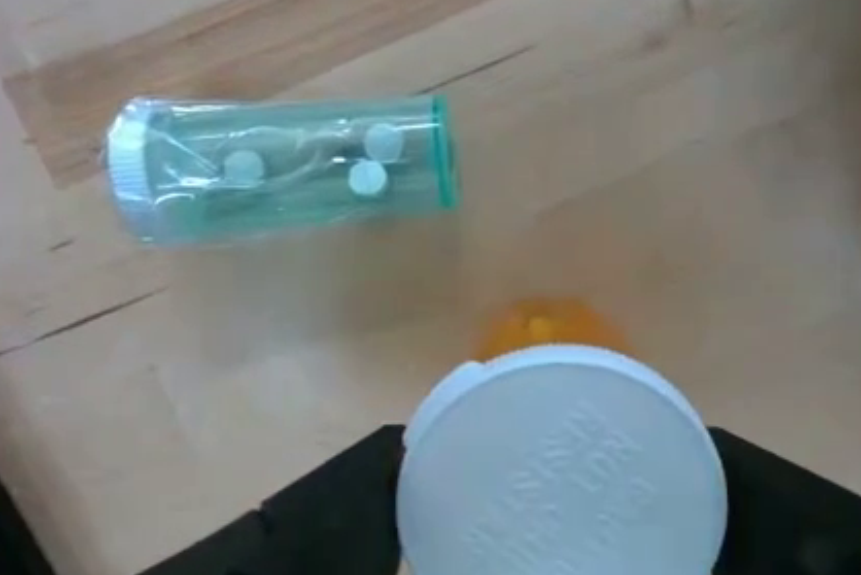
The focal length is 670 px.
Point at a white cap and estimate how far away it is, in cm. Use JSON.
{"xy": [559, 508], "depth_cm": 9.3}
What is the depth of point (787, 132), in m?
0.141
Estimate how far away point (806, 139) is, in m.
0.141
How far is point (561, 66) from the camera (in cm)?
14.0
